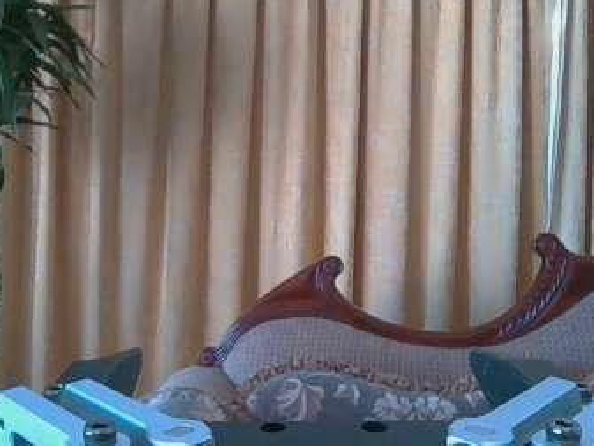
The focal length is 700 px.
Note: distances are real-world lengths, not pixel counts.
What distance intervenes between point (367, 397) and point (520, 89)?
1.233m

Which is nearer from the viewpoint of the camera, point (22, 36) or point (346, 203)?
point (22, 36)

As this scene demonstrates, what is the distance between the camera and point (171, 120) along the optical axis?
2.388m

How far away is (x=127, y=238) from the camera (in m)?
2.413

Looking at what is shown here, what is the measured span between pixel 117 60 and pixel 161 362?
1069mm

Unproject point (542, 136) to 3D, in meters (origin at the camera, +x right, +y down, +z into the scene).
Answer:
(0.800, -0.284, 2.282)

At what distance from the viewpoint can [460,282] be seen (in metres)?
2.339

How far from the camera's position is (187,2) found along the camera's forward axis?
2.365 m

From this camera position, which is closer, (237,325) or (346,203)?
(237,325)

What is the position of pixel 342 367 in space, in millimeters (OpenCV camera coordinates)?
(105, 335, 1625)

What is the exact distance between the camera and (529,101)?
7.494ft

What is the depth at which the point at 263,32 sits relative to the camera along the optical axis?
7.740 ft

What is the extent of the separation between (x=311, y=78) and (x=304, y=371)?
1123mm

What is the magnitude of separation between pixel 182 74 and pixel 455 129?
3.108 ft

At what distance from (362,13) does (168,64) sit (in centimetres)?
68.7

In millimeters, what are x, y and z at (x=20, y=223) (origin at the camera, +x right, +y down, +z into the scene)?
(-984, -1, 2426)

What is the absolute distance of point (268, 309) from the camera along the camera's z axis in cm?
182.2

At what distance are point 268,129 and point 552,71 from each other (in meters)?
0.954

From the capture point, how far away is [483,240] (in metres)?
2.306

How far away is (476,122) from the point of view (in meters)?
2.303
